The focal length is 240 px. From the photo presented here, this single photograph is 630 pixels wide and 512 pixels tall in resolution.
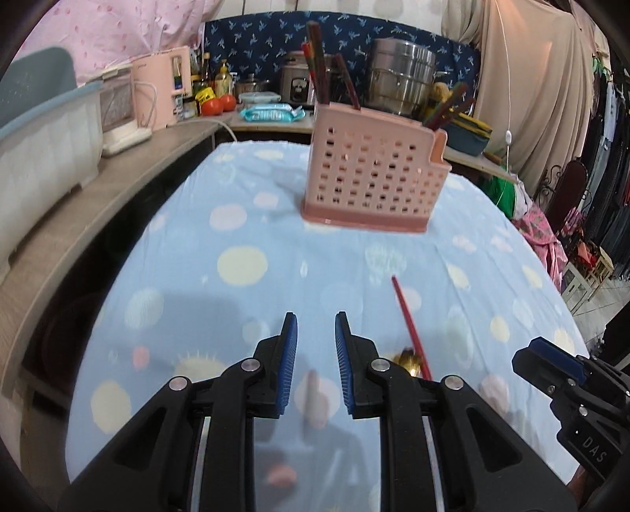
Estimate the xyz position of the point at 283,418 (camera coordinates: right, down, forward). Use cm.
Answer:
(-2.3, 11.5, 14.2)

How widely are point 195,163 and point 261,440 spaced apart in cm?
55.8

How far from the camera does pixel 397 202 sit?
29.2 cm

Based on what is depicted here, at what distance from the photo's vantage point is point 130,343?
15.7 cm

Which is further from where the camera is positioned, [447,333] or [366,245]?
[366,245]

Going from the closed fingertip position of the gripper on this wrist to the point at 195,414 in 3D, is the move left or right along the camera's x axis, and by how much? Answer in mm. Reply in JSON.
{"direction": "left", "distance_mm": 40}

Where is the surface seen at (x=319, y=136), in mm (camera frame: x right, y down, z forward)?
(4, -128, 240)

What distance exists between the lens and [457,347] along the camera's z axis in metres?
0.195

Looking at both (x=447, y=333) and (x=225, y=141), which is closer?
(x=447, y=333)

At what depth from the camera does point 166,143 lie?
40.9 cm

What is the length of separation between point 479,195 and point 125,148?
0.868 meters

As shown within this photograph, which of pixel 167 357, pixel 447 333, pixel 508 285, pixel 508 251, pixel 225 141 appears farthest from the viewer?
pixel 225 141

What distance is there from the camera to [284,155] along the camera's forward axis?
468 millimetres

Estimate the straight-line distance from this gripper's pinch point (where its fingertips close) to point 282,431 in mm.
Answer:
90

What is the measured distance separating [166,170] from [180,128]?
0.227 m

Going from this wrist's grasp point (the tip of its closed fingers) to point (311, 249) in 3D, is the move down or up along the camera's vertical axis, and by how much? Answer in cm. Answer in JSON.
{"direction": "up", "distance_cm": 4.1}

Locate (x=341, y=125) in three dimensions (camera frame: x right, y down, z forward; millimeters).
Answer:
(27, -136, 228)

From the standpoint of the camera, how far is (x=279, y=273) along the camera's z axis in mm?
240

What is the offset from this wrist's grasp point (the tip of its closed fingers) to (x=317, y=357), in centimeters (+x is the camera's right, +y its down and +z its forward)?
(0.2, 4.7, 5.2)

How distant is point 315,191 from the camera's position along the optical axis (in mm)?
284

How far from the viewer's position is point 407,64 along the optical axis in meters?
0.624

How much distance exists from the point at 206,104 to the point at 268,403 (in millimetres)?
918

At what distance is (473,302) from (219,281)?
28.3 centimetres

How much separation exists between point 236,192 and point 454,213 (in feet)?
1.239

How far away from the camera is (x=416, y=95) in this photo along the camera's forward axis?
718 mm

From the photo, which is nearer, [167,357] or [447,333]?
[167,357]

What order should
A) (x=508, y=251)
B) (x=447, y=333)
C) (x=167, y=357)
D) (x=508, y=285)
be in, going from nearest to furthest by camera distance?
(x=167, y=357) < (x=447, y=333) < (x=508, y=285) < (x=508, y=251)
